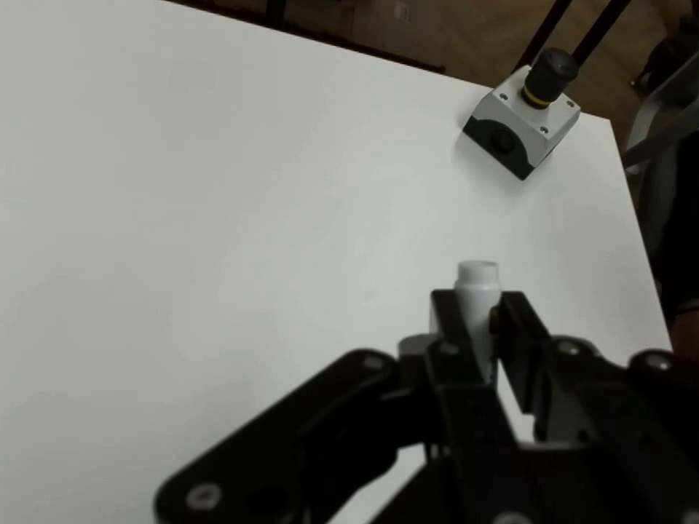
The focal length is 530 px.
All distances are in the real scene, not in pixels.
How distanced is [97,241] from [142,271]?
0.123 ft

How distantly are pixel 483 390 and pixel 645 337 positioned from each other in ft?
1.394

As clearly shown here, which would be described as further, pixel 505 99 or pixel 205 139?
pixel 505 99

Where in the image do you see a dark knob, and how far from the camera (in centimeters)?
(548,76), 45.6 centimeters

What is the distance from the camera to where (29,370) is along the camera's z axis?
331 millimetres

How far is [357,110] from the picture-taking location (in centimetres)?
50.3

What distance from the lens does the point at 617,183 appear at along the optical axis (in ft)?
1.795

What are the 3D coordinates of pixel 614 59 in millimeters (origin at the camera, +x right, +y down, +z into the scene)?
(1048, -804, 2057)

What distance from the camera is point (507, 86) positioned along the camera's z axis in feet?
1.611

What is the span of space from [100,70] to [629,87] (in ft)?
6.768

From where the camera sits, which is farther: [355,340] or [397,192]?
[397,192]

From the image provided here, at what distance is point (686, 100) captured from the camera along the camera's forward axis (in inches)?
38.87

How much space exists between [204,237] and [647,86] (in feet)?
6.961

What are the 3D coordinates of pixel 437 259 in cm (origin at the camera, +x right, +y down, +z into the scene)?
(7.3, -0.2, 44.1)

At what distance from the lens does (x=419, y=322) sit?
0.409 m

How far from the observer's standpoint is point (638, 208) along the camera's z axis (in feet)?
3.296

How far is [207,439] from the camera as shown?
33.3cm

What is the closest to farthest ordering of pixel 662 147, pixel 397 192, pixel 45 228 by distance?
pixel 45 228 → pixel 397 192 → pixel 662 147
